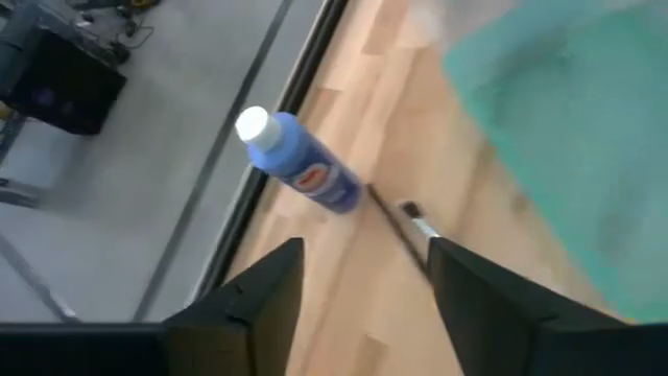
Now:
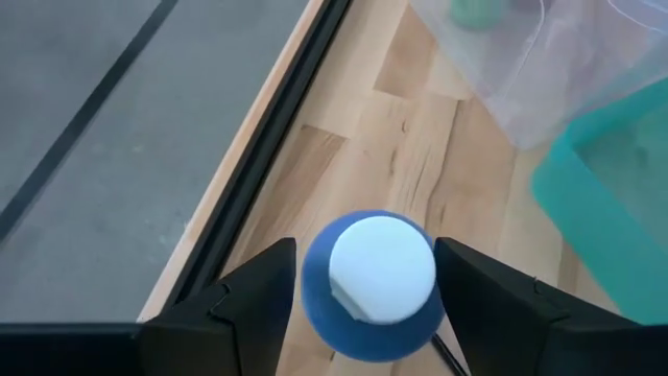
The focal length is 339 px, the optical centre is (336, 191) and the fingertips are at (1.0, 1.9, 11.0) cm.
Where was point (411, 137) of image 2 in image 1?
[382, 83]
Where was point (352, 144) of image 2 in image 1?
[344, 95]
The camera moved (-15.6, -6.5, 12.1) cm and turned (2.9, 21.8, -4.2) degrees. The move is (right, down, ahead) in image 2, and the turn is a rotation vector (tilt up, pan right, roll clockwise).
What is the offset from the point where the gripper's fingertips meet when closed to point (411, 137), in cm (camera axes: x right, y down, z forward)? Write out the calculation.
In image 1: (382, 83)
Lens distortion: small
Without the rotation = (382, 83) rotated by (-2.9, -21.8, 4.2) degrees = (259, 99)
Shift in x = 259 - 411 = -152 px
Pixels from centre = 259 - 336 = -77 px
Depth = (focal length × move right - pixels from centre × move ahead) / shift = (339 × (-15.6) - (-77) × 12.1) / (-152) = (-5288.4 - (-931.7)) / (-152) = -4356.7 / (-152) = 28.7 cm
Right of the camera = (x - centre x) × depth / focal length = (411 - 336) × 28.7 / 339 = 6.3 cm
Down from the camera = (y - centre y) × depth / focal length = (137 - 191) × 28.7 / 339 = -4.6 cm
Offset = (right, down, depth) - fingertips = (6.3, -4.6, 28.7) - (1.0, 1.9, 11.0) = (5.3, -6.5, 17.7) cm
Is that point where the fingertips would close? no
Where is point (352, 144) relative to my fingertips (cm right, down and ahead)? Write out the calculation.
In image 1: (344, 95)
Lens distortion: small
Without the rotation = (344, 95) rotated by (-2.9, -21.8, 4.2) degrees = (218, 104)
Shift in x = 218 - 352 = -134 px
Pixels from centre = 218 - 336 = -118 px
Depth = (focal length × move right - pixels from centre × move ahead) / shift = (339 × (-15.6) - (-118) × 12.1) / (-134) = (-5288.4 - (-1427.8)) / (-134) = -3860.6 / (-134) = 28.8 cm
Right of the camera = (x - centre x) × depth / focal length = (352 - 336) × 28.8 / 339 = 1.4 cm
Down from the camera = (y - centre y) × depth / focal length = (144 - 191) × 28.8 / 339 = -4.0 cm
Offset = (right, down, depth) - fingertips = (1.4, -4.0, 28.8) - (1.0, 1.9, 11.0) = (0.4, -5.9, 17.8) cm
Is that point where the fingertips would close? no
